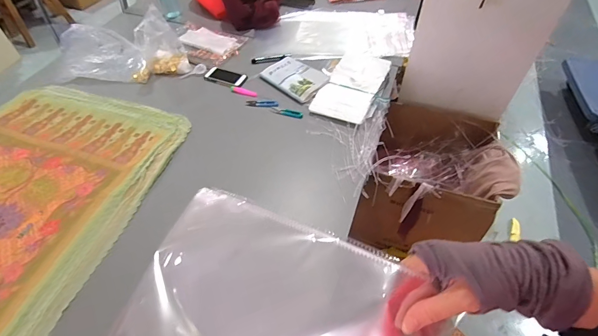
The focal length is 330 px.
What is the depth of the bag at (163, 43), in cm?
109.3
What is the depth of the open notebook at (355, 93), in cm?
108.2
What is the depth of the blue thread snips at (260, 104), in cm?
104.5
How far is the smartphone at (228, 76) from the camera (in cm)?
112.1
